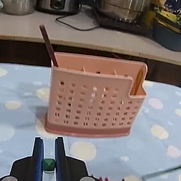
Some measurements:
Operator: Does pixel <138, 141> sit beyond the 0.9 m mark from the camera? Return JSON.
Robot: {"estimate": false}
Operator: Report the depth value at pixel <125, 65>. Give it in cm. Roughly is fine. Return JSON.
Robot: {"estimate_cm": 39}
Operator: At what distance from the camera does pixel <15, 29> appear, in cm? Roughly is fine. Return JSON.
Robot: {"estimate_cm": 69}
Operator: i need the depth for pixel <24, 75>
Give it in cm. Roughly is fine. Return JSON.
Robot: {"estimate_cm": 52}
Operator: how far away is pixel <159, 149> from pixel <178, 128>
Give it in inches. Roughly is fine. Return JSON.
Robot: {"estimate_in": 4}
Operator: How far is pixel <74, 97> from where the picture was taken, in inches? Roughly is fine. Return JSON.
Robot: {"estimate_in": 13}
